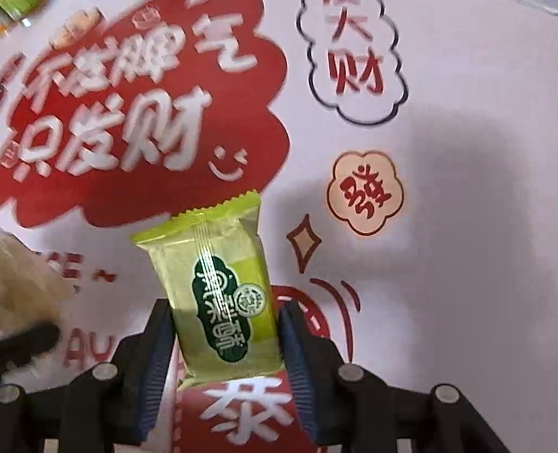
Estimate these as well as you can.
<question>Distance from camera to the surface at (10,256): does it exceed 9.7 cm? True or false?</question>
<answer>True.</answer>
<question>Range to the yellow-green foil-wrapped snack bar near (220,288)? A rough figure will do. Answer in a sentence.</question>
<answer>Looking through the camera, the yellow-green foil-wrapped snack bar near (220,288) is about 10 cm away.</answer>
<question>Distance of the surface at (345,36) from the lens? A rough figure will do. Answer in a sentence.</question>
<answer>The camera is separated from the surface at (345,36) by 24 cm.</answer>
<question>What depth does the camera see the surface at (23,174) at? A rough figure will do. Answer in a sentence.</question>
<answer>From the viewpoint of this photo, the surface at (23,174) is 25 cm away.</answer>
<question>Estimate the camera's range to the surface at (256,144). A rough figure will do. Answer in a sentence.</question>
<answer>Measured from the camera, the surface at (256,144) is 22 cm away.</answer>
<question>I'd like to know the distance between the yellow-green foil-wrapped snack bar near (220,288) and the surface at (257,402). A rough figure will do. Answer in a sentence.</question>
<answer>A string stretched from the yellow-green foil-wrapped snack bar near (220,288) to the surface at (257,402) would measure 11 cm.</answer>
